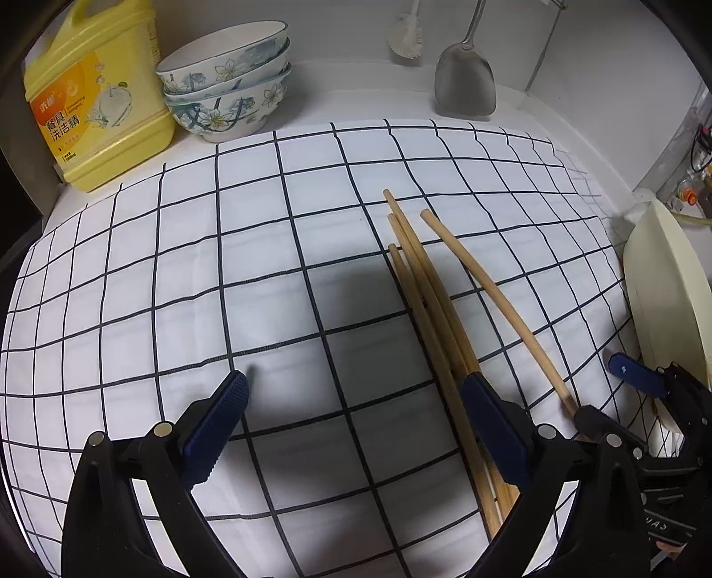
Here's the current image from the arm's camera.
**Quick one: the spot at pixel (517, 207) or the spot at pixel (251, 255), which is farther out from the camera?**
The spot at pixel (517, 207).

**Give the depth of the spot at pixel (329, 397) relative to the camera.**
Approx. 119 mm.

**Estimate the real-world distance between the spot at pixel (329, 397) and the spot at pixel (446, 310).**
Approx. 76 mm.

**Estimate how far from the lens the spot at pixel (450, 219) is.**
Approx. 175 mm.

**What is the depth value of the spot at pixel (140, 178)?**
Approx. 152 mm.

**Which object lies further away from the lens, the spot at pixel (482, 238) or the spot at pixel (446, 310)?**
The spot at pixel (482, 238).

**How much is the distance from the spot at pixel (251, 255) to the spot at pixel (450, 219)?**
Approx. 132 mm.

